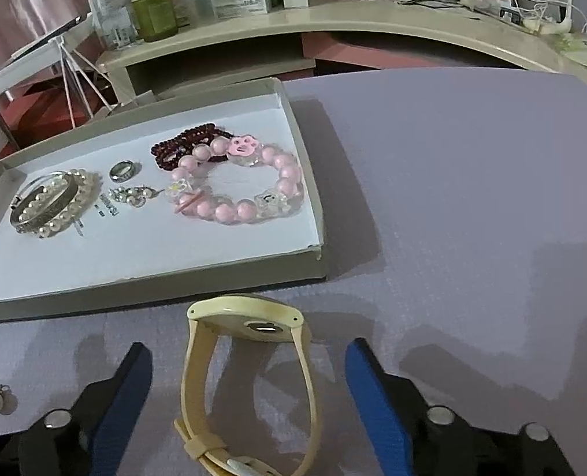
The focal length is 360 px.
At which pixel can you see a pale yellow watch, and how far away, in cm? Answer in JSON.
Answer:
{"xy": [248, 400], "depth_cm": 13.9}

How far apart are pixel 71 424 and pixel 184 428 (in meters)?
0.06

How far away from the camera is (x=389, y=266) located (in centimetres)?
17.8

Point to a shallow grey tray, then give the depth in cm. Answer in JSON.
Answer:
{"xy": [112, 288], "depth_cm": 15.5}

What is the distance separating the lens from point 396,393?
84mm

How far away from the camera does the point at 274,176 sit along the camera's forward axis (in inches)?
9.07

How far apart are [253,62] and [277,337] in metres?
0.63

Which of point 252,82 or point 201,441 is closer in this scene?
point 201,441

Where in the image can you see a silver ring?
[125,169]

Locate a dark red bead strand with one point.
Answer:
(187, 146)

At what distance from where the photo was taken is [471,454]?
0.06 metres

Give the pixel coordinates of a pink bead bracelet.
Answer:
(245,187)

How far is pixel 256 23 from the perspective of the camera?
0.56m

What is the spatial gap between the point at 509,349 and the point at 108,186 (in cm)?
28.5

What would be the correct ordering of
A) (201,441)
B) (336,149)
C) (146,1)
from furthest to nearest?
1. (146,1)
2. (336,149)
3. (201,441)

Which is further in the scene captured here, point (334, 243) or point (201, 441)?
point (334, 243)

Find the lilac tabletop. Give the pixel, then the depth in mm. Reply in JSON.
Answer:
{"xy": [482, 204], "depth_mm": 201}

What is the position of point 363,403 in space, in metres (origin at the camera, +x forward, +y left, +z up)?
(0.095, -0.022, -0.048)

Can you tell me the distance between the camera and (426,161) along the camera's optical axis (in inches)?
9.09

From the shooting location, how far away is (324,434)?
127mm

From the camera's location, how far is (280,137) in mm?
258

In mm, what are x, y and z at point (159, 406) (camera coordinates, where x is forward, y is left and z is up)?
(138, 59, -75)

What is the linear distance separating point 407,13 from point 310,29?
205 millimetres
